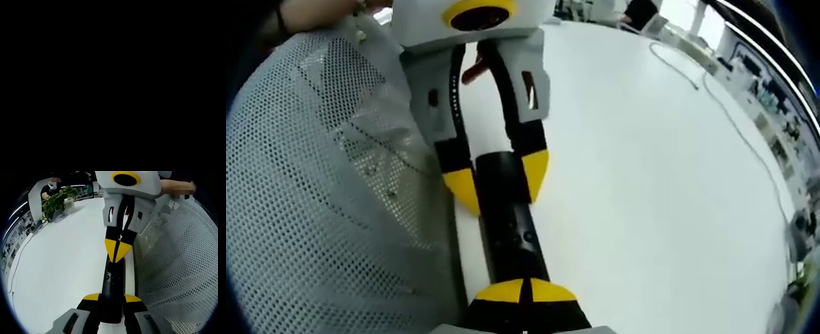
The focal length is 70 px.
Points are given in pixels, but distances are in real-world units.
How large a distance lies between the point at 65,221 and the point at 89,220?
186mm

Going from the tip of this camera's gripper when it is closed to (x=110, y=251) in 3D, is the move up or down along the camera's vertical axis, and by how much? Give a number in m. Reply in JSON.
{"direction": "up", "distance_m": 0.063}

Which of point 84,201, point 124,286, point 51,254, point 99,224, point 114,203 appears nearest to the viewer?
point 114,203

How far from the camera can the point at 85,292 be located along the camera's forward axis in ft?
0.41

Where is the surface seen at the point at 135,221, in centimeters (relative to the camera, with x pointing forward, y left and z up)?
(9.5, -3.4, 5.6)

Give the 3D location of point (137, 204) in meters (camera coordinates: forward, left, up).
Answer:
(0.079, -0.036, 0.079)

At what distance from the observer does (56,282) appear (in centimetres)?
13.0

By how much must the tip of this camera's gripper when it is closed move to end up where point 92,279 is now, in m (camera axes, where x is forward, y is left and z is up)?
(0.018, 0.040, 0.007)

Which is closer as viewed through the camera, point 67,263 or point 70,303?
point 70,303

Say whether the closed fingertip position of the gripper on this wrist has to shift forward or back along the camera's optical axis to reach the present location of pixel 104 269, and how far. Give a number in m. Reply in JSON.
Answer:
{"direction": "forward", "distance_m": 0.032}

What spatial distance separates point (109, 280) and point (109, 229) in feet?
0.30

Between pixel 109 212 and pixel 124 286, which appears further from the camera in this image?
pixel 124 286

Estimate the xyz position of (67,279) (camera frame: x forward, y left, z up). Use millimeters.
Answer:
(138, 106, -48)

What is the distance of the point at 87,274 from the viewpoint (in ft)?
0.49

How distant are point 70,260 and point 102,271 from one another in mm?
94

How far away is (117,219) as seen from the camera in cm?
10.2

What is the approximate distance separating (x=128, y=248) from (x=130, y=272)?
0.199 feet

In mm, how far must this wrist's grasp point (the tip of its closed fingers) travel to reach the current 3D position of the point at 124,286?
28

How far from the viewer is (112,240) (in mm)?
119

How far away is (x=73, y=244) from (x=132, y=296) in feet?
0.72

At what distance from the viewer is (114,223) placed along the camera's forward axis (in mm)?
105

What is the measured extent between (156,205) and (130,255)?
0.13 meters

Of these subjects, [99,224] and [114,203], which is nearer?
[114,203]

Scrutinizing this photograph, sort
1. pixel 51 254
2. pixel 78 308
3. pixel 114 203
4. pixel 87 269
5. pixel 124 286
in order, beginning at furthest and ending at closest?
pixel 51 254 > pixel 87 269 > pixel 124 286 > pixel 114 203 > pixel 78 308

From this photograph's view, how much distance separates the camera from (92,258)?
0.566 feet

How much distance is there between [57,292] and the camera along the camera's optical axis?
0.381 ft

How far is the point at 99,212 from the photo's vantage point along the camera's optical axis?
14.59 inches
